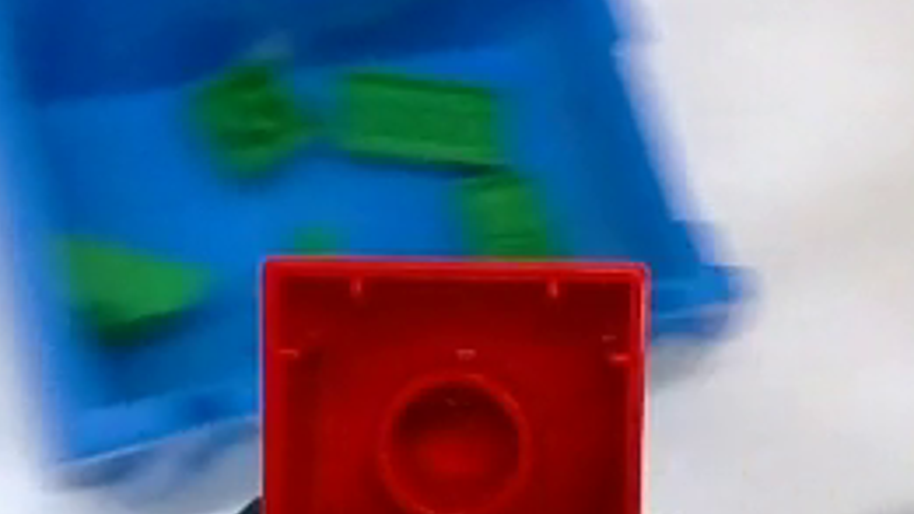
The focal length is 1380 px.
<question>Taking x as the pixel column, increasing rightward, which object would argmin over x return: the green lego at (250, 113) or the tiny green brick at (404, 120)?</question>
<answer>the green lego</answer>
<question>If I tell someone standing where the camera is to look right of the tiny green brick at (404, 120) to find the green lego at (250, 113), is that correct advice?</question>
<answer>no</answer>
